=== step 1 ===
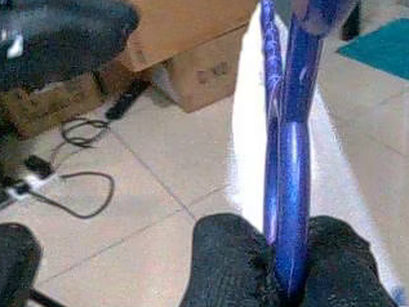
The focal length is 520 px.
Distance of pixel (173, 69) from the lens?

146.4 centimetres

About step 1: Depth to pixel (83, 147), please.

151.4 centimetres

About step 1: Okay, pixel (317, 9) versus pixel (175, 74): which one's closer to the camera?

pixel (317, 9)

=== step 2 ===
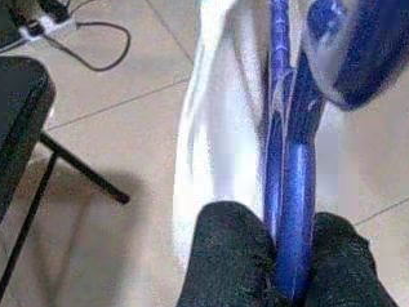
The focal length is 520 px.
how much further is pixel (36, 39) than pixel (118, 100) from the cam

19.8 centimetres

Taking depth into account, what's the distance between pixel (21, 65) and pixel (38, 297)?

41.1 centimetres

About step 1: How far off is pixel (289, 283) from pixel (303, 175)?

1.6 centimetres

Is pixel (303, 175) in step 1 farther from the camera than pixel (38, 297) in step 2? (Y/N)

N

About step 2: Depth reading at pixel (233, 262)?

7.1 centimetres

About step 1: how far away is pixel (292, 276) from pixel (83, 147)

148.4 centimetres

